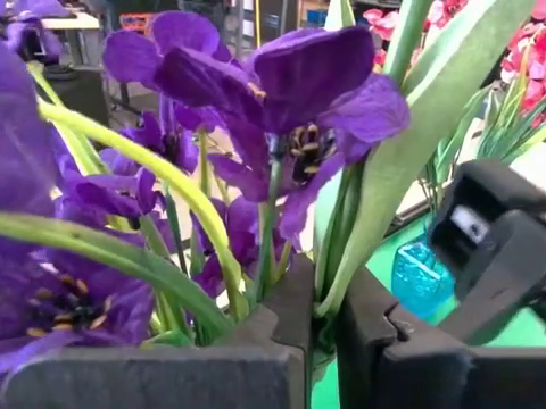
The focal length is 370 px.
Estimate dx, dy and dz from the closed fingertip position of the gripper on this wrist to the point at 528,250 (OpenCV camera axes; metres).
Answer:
(0.091, -0.001, 0.037)

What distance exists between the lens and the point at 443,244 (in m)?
0.201

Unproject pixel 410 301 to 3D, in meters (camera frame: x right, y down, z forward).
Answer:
(0.167, 0.118, 0.441)

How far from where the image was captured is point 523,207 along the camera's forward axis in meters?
0.161

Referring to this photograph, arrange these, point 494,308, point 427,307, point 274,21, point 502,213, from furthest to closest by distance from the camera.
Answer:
point 274,21, point 427,307, point 502,213, point 494,308

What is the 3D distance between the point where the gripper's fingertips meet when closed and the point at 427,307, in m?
0.386

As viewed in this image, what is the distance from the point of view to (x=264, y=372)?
35 millimetres

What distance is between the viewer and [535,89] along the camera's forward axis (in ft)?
0.887

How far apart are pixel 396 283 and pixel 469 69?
40.4 cm

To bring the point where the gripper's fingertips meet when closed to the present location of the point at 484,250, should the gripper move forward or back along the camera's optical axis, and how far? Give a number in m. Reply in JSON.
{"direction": "forward", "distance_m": 0.051}

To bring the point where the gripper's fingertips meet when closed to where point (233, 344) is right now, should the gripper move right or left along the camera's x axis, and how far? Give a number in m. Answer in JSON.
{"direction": "left", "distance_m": 0.020}

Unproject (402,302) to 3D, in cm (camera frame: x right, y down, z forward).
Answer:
(16.0, 12.2, 45.1)

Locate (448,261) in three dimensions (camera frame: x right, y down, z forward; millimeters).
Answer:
(95, 31, 196)

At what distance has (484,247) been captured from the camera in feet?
0.524

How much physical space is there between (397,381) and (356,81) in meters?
0.058

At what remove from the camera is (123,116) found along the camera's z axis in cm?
308.0

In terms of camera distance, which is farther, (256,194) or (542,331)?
(542,331)

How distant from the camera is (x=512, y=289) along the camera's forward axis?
146 mm

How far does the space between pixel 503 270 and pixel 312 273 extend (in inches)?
4.10

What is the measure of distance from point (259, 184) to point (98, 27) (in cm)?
280.7

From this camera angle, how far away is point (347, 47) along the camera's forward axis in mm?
74

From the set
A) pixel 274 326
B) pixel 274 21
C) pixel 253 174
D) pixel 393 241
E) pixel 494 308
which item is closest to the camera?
pixel 274 326

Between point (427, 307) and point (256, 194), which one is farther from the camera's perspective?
point (427, 307)

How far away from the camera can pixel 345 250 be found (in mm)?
87

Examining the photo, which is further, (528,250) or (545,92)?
(545,92)

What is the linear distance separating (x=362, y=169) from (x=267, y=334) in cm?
4.5

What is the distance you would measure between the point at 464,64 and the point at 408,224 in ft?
1.902
